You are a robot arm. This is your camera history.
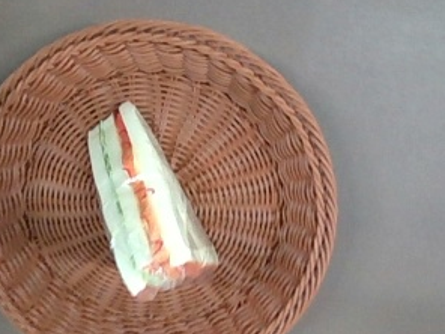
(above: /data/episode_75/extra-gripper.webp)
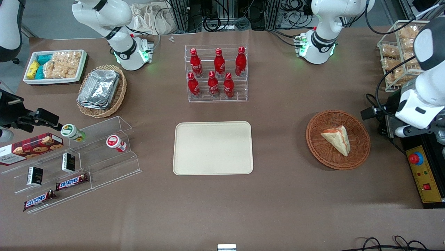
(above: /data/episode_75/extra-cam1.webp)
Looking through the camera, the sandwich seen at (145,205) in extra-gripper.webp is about 39.9 cm away.
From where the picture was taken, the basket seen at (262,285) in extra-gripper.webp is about 49.5 cm away.
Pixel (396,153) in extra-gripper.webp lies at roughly 49.9 cm from the camera.
